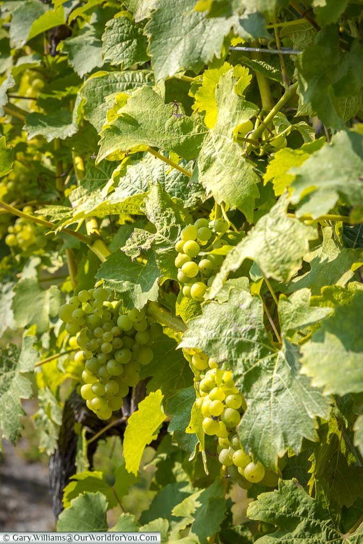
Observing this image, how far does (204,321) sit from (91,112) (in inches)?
21.6

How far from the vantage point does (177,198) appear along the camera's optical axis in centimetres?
86

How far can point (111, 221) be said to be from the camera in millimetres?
1177

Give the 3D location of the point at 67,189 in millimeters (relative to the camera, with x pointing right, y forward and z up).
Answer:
(-290, 1330, 210)

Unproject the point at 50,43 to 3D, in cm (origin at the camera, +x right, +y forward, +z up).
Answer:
(-38, 152, 67)

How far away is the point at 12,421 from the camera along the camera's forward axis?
3.73 ft

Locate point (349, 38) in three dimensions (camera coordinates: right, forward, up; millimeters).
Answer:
(208, 647, 289)

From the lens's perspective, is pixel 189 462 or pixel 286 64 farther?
pixel 189 462

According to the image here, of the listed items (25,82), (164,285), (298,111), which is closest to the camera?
(298,111)

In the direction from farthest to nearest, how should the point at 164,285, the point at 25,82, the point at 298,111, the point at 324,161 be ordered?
the point at 25,82 > the point at 164,285 > the point at 298,111 > the point at 324,161

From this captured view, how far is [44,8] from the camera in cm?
135

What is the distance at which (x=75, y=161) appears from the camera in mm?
1269

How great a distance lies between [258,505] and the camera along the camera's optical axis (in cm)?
76

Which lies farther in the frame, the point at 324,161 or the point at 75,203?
the point at 75,203

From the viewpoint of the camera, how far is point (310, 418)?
0.57 m

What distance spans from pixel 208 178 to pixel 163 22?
0.69 ft

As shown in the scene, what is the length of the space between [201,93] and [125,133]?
0.43ft

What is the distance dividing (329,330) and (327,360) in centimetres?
3

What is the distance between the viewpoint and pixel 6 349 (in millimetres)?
1257

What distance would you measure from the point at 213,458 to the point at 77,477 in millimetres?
329

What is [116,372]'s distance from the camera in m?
0.83

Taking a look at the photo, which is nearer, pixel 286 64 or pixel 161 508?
pixel 286 64

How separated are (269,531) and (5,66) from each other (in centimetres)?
131
